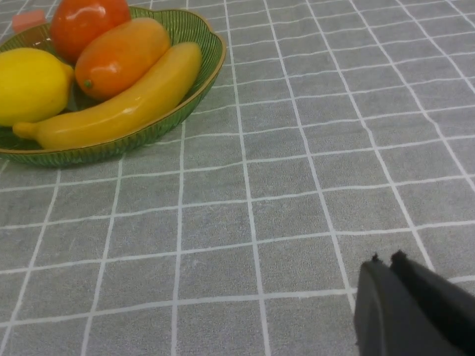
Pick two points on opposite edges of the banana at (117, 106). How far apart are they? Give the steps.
Actual size ≈ 15.5 cm
Endpoints: (40, 145), (200, 66)
Apparent size = √((200 − 40)² + (145 − 66)²) = 178 px
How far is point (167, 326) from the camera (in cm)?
24.4
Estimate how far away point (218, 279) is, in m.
0.261
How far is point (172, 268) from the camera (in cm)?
27.2
